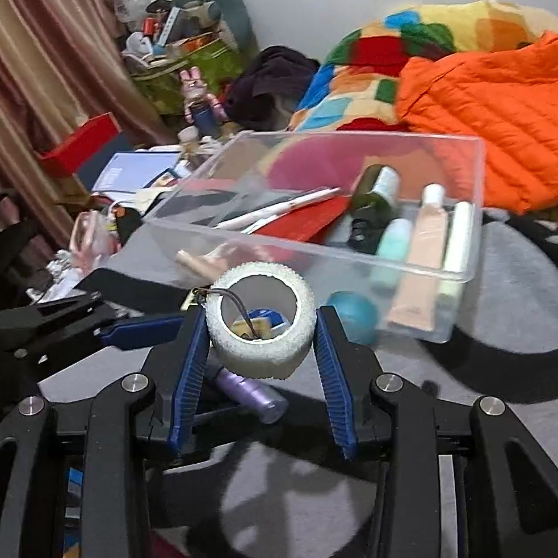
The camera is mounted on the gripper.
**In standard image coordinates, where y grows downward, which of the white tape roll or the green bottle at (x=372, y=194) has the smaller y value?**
The green bottle

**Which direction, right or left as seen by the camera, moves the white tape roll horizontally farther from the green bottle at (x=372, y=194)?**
Left

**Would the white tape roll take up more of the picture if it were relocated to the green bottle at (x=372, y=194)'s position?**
No

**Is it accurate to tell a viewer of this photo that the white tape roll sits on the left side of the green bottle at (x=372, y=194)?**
Yes

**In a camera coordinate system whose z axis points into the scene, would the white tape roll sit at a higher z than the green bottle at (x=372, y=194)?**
No

